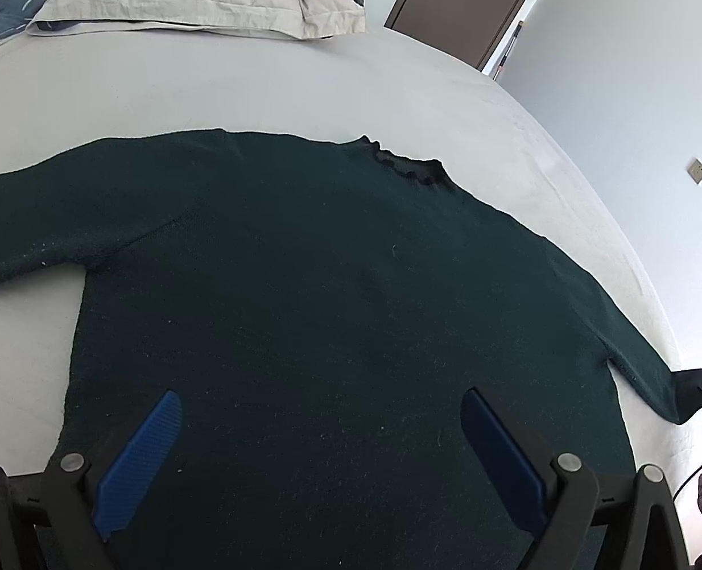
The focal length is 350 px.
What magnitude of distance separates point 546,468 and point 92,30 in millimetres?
775

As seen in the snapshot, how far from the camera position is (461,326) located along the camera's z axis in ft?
0.793

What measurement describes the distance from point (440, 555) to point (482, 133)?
0.671 meters

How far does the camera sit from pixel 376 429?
0.572ft

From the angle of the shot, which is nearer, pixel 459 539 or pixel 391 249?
pixel 459 539

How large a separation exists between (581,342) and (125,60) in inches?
26.22

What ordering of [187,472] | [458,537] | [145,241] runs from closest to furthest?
[187,472], [458,537], [145,241]

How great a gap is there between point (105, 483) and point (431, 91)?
0.789m

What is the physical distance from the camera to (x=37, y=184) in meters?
0.170

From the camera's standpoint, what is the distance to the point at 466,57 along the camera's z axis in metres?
2.253

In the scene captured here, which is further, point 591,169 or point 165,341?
point 591,169

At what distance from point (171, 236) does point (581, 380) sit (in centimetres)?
36.2

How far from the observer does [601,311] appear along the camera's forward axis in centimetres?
36.0

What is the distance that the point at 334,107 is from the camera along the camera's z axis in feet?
1.352

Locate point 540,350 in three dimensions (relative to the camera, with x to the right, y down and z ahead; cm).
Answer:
(16.6, 5.6, 26.7)

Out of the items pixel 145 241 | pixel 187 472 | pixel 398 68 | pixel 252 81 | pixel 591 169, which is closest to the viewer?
pixel 187 472

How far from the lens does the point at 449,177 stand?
377mm

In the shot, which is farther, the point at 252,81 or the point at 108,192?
the point at 252,81

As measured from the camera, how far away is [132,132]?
0.252 m

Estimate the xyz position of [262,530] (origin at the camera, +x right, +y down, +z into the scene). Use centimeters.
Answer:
(-3.6, 10.7, 12.0)

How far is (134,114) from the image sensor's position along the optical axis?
0.268 metres

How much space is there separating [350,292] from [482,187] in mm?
315

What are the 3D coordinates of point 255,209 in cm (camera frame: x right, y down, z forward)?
(-6.6, -5.4, 23.4)
